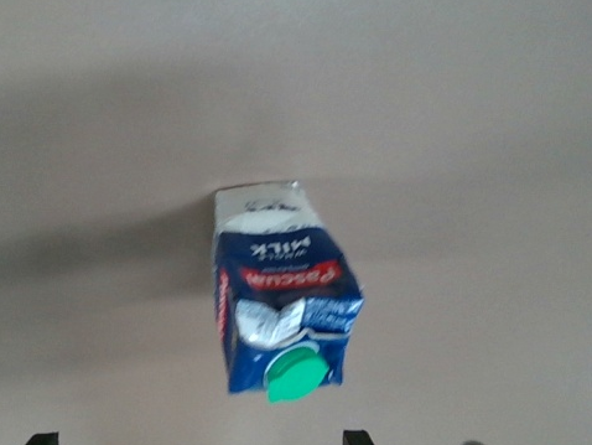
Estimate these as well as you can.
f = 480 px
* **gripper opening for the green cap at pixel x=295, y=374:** 3.2 centimeters
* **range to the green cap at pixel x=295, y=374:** 24.5 centimeters
